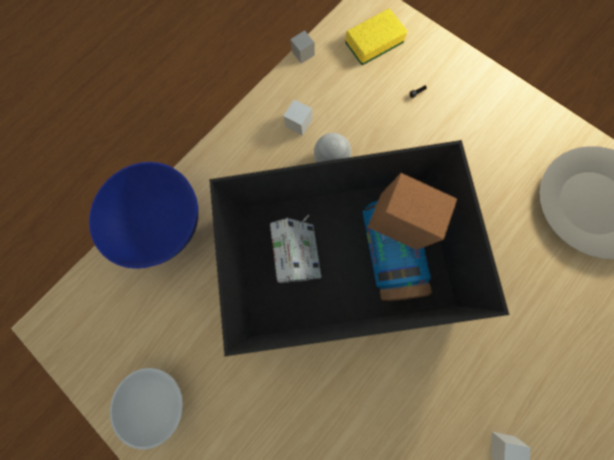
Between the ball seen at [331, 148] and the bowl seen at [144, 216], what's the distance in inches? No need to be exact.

I get 12 in.

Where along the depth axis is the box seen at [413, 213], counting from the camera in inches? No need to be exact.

That's 13 in.

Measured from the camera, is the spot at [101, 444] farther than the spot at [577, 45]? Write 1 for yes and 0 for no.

0

